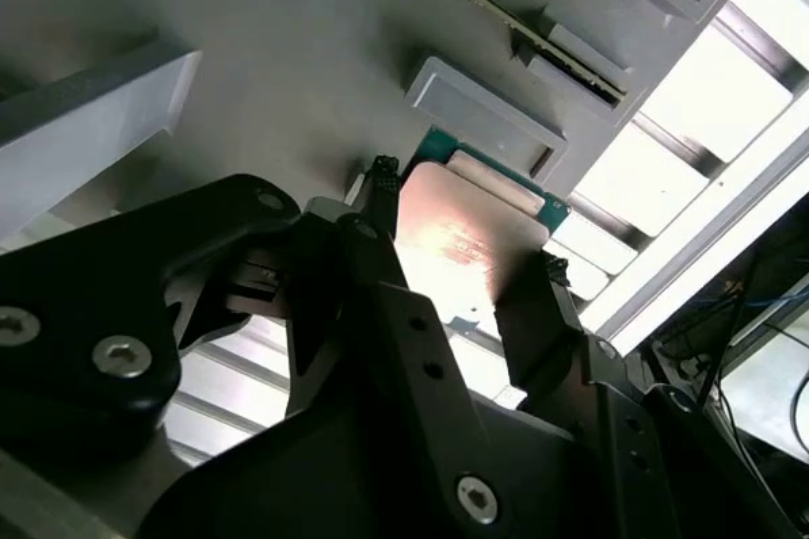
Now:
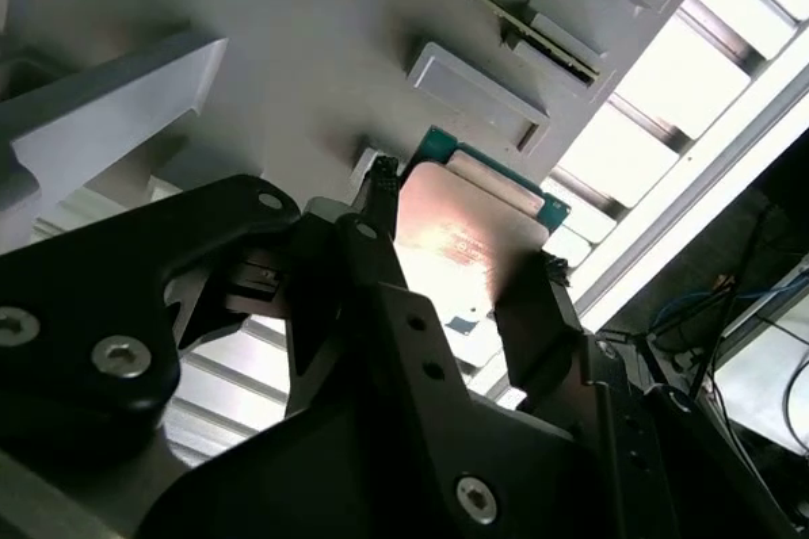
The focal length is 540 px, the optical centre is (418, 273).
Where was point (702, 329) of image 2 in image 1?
[709, 337]
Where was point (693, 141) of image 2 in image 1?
[725, 164]
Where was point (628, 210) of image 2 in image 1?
[650, 239]
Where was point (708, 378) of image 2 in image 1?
[714, 387]
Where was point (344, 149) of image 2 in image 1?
[335, 174]
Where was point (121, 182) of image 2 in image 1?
[85, 210]
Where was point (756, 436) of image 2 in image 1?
[763, 444]
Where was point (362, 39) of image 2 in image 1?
[353, 52]
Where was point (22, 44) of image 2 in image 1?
out of view
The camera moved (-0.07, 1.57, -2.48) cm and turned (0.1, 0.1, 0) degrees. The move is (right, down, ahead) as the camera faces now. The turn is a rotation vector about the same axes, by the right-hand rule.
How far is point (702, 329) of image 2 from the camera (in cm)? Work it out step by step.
In image 1: (709, 337)
Lens distortion: small
Corrected for the turn = (709, 337) rotated by (-0.1, -0.1, 0) degrees = (708, 338)
Parallax in y = 338 − 329 = 9 px, too small to triangulate
Depth ≈ 128.7 cm
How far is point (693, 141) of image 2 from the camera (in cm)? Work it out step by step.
In image 1: (725, 164)
Lens distortion: small
Corrected for the turn = (725, 164) rotated by (-0.1, -0.1, 0) degrees = (724, 165)
Parallax in x = 724 − 693 = 31 px
Pixels from centre = 724 − 418 = 306 px
Depth = (focal length × move right − pixels from centre × move ahead) ÷ parallax = (540 × (-0.07) − 306 × (-2.48)) ÷ 31 = (-37.8 − (-758.88)) ÷ 31 = 721.08 ÷ 31 = 23.3 cm
